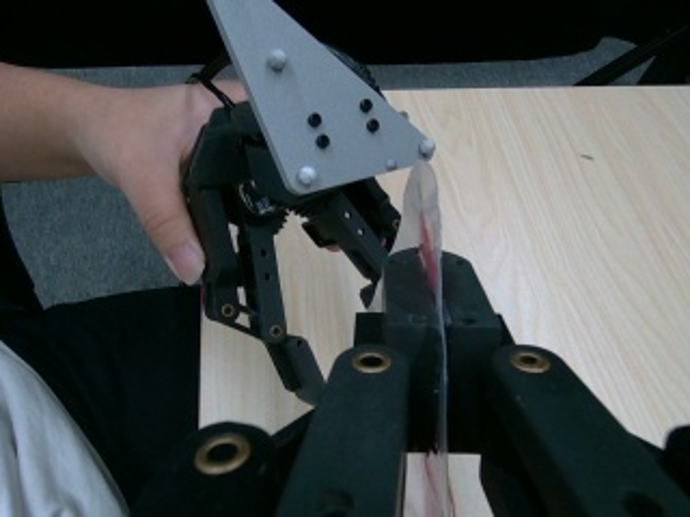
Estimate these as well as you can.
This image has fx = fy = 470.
Q1. Is the spot at pixel column 432, row 272 less than 7 cm away from where the picture was taken? Answer in JSON.
A1. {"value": false}

Q2. Work out which of the spot at pixel column 223, row 287 and the spot at pixel column 619, row 345 is closer to the camera. Answer in JSON.
A2. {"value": "spot at pixel column 223, row 287"}

Q3. At what distance from the camera does the spot at pixel column 242, row 347 appear? Answer in cm. Answer in JSON.
A3. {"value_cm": 34.6}

Q4. How far are the spot at pixel column 619, row 345 and the spot at pixel column 223, row 287 from each other? Answer in cm. Answer in JSON.
A4. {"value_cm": 31.8}

Q5. Let me know the depth of the spot at pixel column 527, row 425. Answer in cm. Answer in JSON.
A5. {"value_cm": 5.8}

